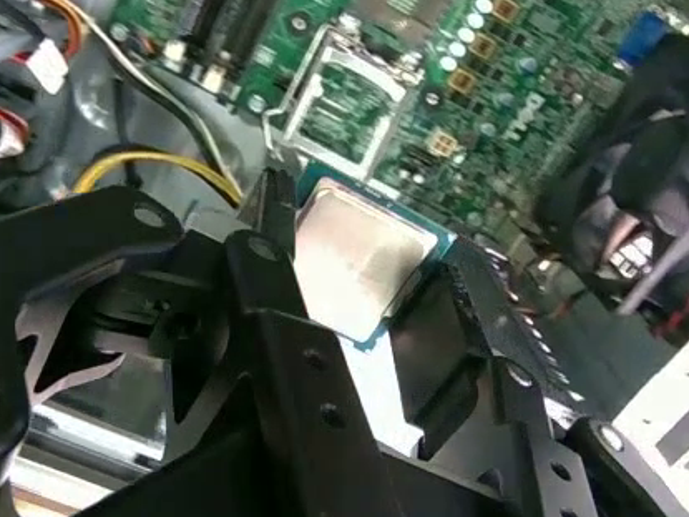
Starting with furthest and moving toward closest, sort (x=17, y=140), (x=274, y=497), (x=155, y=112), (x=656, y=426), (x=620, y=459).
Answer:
(x=155, y=112) → (x=17, y=140) → (x=656, y=426) → (x=620, y=459) → (x=274, y=497)

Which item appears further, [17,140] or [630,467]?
[17,140]

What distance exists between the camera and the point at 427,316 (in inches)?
5.77

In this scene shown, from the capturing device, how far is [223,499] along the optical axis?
0.224ft

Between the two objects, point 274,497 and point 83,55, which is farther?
point 83,55

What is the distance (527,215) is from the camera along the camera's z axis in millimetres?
334

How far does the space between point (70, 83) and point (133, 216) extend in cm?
26.5

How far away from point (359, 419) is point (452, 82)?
0.896 feet

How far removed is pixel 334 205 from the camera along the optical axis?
0.474 feet

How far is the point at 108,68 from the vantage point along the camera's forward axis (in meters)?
0.33

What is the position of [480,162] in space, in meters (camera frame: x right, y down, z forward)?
(0.071, -0.050, 0.354)

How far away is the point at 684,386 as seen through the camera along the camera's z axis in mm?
225

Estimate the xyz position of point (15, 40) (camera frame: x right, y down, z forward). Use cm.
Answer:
(-12.0, -7.9, 23.6)

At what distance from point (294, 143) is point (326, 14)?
0.211 ft

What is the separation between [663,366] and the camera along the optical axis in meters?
0.23

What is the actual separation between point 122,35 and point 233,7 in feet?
0.18

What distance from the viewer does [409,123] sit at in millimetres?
342

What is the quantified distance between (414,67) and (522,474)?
0.881 feet

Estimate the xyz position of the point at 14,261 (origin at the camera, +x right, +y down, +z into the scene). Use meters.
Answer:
(-0.043, 0.000, 0.082)

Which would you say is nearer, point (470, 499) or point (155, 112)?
point (470, 499)

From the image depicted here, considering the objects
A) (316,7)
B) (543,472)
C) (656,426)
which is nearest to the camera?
(543,472)

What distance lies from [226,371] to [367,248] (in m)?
0.06

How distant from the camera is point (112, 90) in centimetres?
33.5
